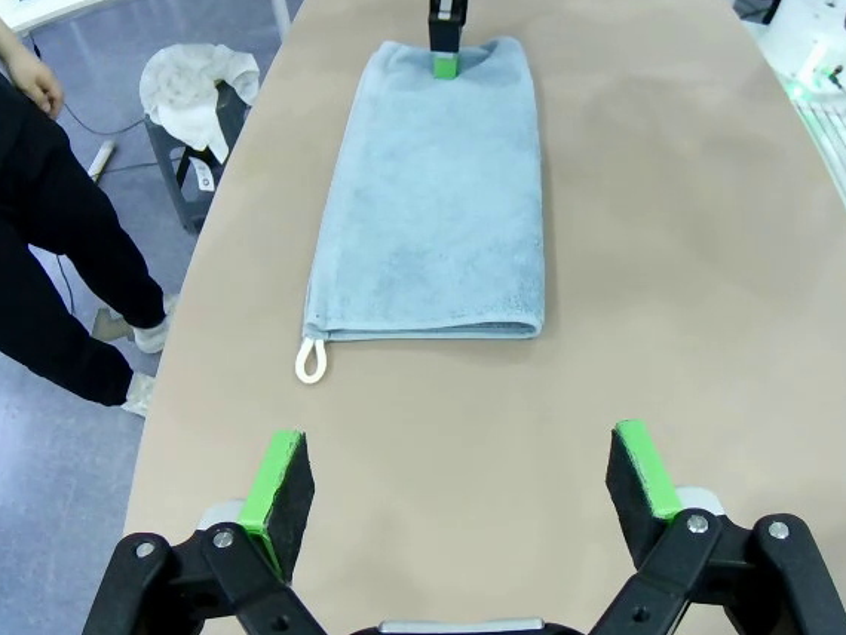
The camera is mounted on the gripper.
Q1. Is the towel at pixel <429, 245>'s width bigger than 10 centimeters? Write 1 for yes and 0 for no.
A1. 1

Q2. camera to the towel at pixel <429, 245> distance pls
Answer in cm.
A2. 41.0 centimeters

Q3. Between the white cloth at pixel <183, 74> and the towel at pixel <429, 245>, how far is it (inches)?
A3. 46.5 inches

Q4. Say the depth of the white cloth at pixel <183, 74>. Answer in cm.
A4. 120.0 centimeters

